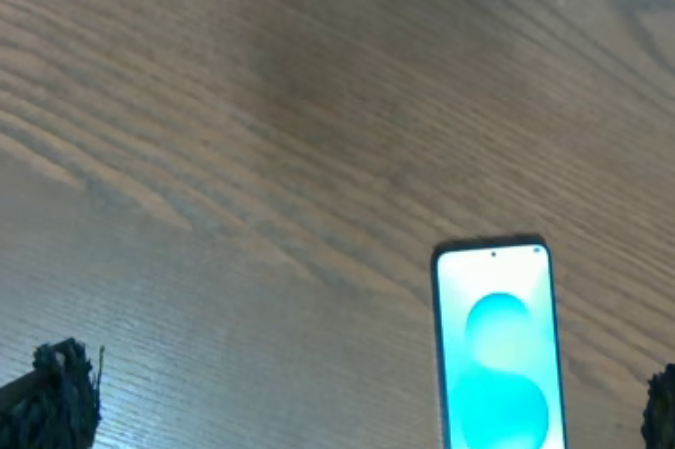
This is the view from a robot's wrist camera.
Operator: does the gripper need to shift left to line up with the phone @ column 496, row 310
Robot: Nope.
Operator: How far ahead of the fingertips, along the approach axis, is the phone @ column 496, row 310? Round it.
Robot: The phone @ column 496, row 310 is 8 inches ahead.
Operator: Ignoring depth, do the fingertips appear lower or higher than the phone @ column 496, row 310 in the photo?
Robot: In the photo, the fingertips appear lower than the phone @ column 496, row 310.
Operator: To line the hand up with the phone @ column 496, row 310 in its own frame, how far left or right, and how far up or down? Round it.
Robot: Shift 3 inches right and 6 inches down.
